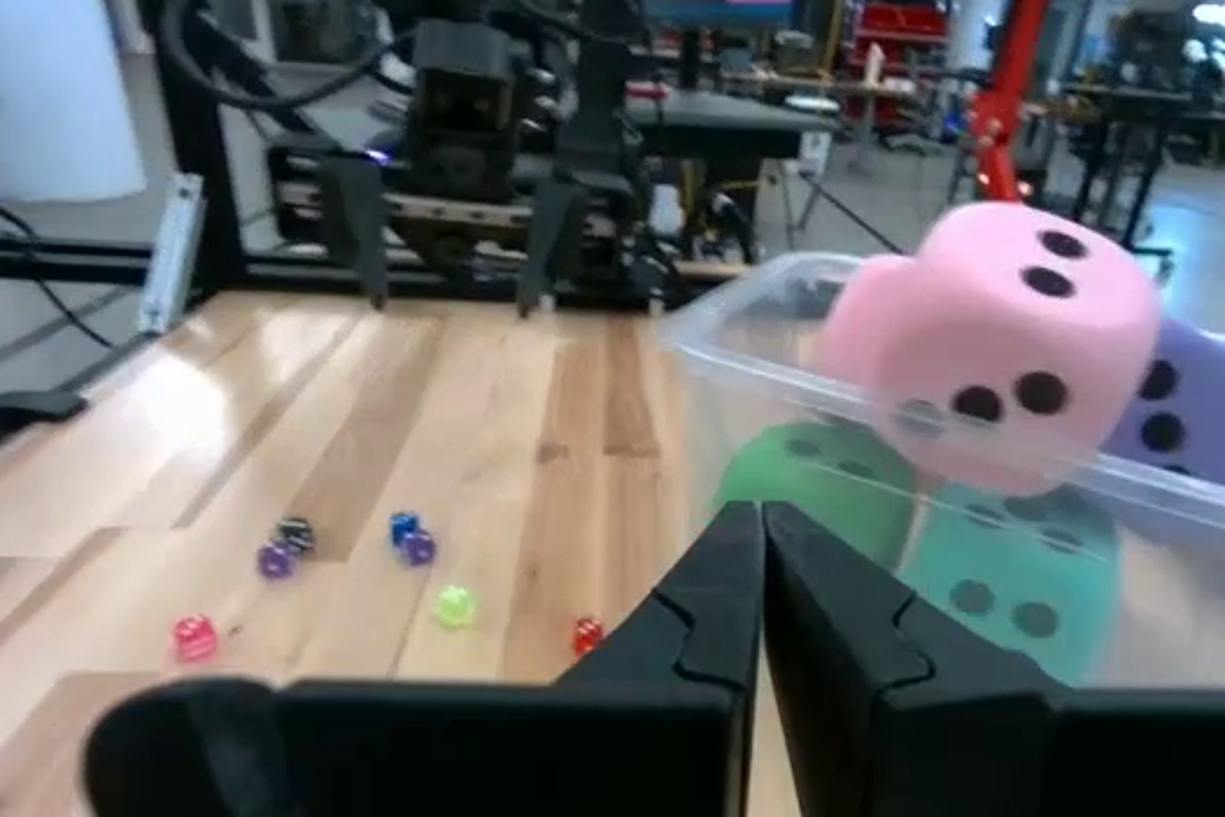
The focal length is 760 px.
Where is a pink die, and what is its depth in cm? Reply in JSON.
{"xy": [995, 331], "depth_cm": 24.0}
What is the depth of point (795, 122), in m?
1.182
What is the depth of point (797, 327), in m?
0.427
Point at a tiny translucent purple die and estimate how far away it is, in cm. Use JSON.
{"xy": [275, 559], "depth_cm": 37.4}
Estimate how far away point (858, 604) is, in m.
0.073
